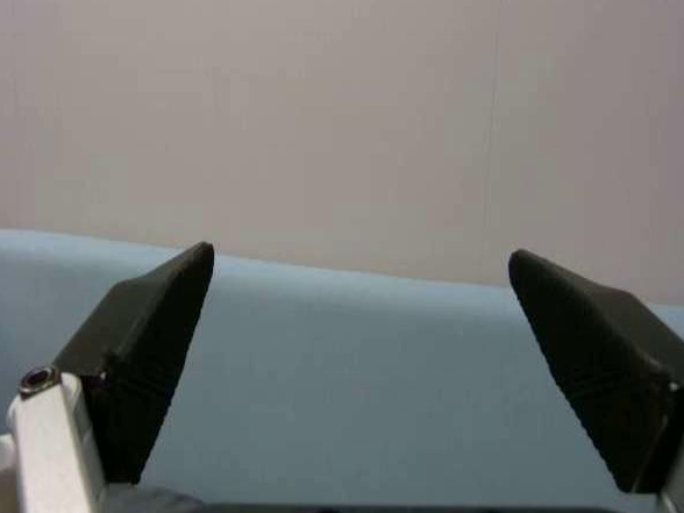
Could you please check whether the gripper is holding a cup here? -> No, there is nothing between the gripper's jaws.
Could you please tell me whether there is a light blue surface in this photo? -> Yes, there is.
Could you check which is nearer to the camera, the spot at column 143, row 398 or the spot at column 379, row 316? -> The spot at column 143, row 398
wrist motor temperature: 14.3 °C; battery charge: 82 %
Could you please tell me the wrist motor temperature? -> 14.3 °C
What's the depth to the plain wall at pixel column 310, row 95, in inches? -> 17.4 inches
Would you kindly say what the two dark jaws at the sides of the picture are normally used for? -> Gripping and holding objects.
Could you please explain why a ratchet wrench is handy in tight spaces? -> It can keep turning a fastener with short back-and-forth strokes, without being lifted off and repositioned each time.
